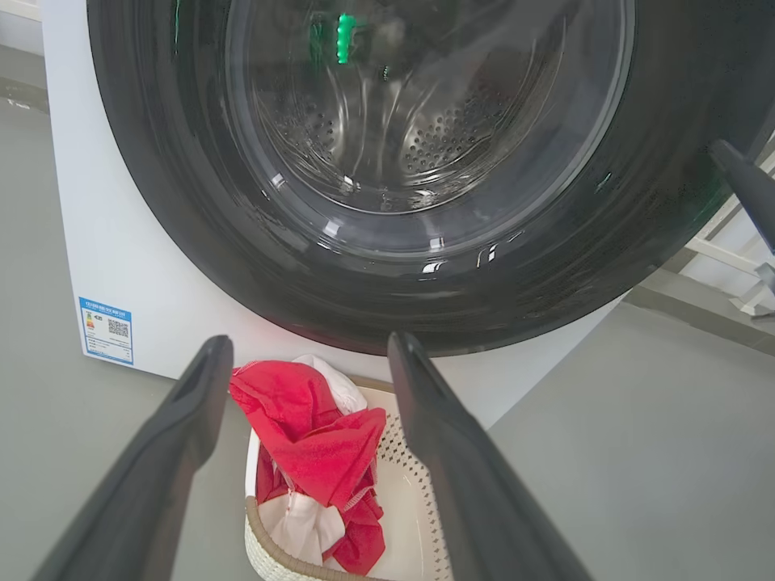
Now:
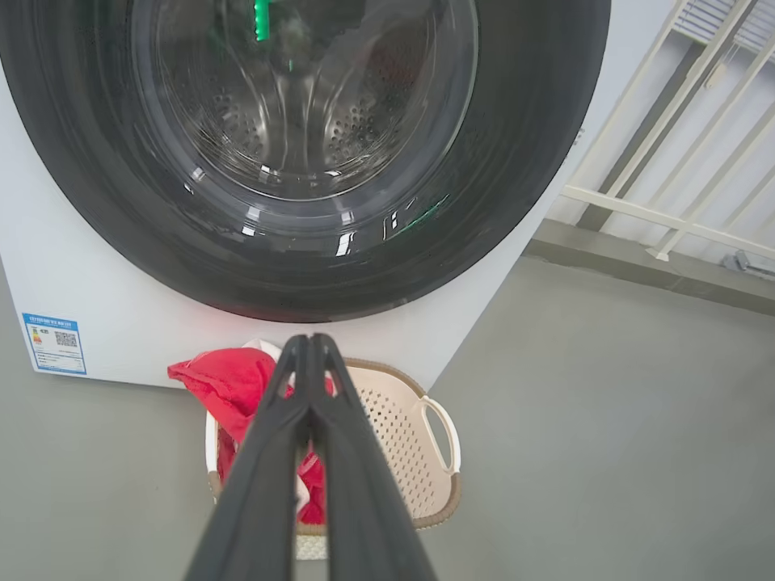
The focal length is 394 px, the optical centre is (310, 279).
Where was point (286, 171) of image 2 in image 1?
[365, 182]
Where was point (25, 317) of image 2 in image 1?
[81, 301]
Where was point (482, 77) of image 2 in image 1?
[621, 104]
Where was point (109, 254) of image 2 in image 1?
[173, 251]
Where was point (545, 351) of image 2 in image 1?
[611, 402]
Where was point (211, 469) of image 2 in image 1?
[249, 493]
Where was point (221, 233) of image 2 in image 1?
[291, 244]
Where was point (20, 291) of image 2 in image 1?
[80, 276]
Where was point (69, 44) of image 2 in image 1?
[162, 28]
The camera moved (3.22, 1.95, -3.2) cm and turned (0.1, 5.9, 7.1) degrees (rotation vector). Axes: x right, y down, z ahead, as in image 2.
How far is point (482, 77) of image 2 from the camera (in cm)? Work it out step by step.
In image 1: (621, 104)
Lens distortion: too large to triangulate
Depth ~ 32.5 cm
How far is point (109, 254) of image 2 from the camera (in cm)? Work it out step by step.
In image 1: (173, 251)
Lens distortion: small
Without the rotation = (173, 251) rotated by (-0.1, -5.9, -7.1) degrees = (123, 271)
Disparity in y = 271 - 254 = 17 px
Pixels from centre = 271 - 279 = -8 px
Depth = (focal length * move down - pixels from centre * move ahead) / disparity = (394 * 1.95 - (-8) * (-3.2)) / 17 = (768.3 - 25.6) / 17 = 742.7 / 17 = 43.7 cm
